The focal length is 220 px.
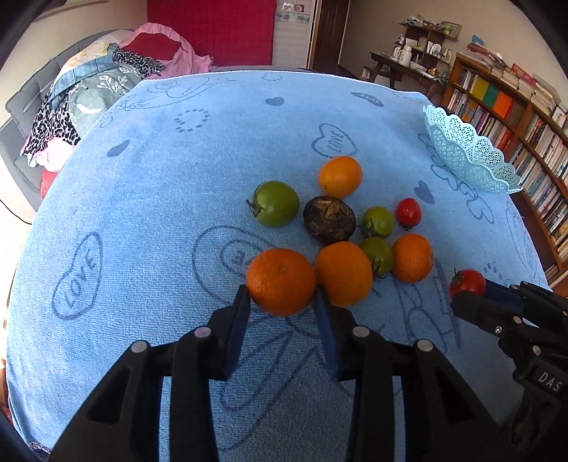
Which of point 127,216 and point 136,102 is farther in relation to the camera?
point 136,102

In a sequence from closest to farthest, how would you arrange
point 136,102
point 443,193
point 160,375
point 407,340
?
point 160,375 → point 407,340 → point 443,193 → point 136,102

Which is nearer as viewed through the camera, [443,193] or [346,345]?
[346,345]

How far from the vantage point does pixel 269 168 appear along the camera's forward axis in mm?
204

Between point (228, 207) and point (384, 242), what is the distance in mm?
123

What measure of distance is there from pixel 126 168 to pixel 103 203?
50 millimetres

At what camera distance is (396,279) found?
0.154 m

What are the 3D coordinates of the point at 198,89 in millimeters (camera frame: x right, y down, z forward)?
(-149, -262, 308)

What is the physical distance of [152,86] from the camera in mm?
334

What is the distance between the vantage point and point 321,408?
0.100 m

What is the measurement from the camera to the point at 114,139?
215mm

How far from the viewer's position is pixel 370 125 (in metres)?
0.288

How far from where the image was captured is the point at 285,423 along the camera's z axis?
0.093 metres

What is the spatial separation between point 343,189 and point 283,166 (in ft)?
0.216

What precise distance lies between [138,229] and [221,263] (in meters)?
0.078

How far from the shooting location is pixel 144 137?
0.218m

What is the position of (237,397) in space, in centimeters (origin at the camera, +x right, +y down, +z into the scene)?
(-2.5, 9.4, 9.9)
